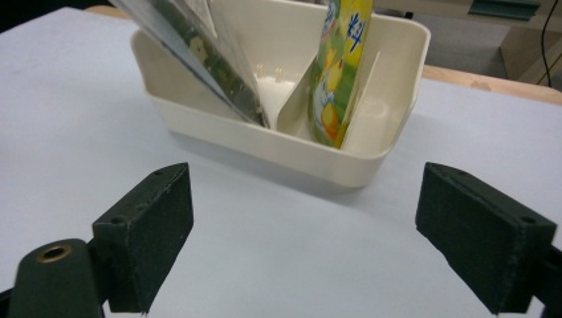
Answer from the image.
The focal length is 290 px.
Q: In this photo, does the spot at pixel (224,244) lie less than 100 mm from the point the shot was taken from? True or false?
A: false
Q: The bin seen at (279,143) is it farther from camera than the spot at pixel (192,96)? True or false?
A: false
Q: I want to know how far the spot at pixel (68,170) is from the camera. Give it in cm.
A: Close to 26.2 cm.
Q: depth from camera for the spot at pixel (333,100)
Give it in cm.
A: Around 20.2 cm.
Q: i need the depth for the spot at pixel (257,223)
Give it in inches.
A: Depth: 8.8 in.
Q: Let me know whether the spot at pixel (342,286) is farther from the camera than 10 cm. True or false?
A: true
